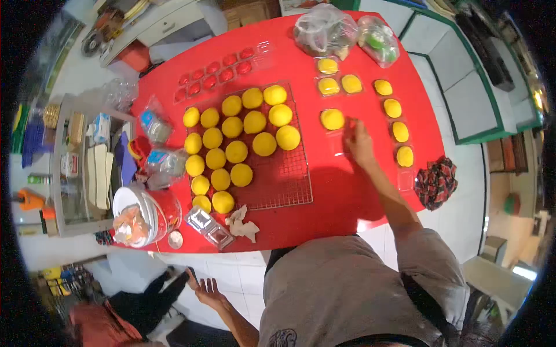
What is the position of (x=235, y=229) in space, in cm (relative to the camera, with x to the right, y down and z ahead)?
(-14.5, 18.3, 51.2)

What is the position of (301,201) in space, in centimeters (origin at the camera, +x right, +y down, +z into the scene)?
(5.4, 9.2, 51.1)

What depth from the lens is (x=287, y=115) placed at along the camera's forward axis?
0.51 m

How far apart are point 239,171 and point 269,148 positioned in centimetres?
11.7

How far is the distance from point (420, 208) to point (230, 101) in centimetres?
75.0

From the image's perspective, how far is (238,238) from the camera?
1.710ft

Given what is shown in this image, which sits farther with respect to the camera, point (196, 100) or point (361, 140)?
point (196, 100)

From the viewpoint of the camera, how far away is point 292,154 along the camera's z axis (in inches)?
20.86

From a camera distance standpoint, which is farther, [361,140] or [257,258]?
[257,258]

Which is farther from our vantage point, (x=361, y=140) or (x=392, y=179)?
(x=392, y=179)

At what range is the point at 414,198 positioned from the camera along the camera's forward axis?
49.3cm

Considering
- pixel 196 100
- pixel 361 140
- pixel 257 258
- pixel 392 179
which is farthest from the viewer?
pixel 257 258

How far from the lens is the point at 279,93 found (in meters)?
0.51

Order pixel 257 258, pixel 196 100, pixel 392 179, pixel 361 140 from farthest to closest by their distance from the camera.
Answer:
1. pixel 257 258
2. pixel 196 100
3. pixel 392 179
4. pixel 361 140

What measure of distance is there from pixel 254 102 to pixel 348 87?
0.31 metres

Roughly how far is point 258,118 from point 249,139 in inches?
2.97

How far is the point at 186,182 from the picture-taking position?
55.2 centimetres

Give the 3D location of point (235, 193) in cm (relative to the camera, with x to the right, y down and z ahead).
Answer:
(-14.6, 7.1, 53.5)

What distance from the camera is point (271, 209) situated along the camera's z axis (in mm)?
517

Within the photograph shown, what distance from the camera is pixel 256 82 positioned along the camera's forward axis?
55.3cm

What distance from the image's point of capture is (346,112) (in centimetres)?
51.8

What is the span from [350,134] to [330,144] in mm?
69

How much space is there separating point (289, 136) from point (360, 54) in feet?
1.42
